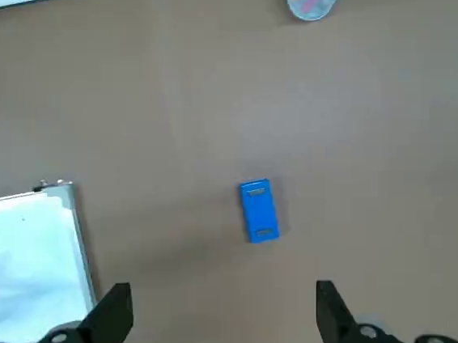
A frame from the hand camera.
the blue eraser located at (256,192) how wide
0.054 m

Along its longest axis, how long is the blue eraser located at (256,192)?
0.106 m

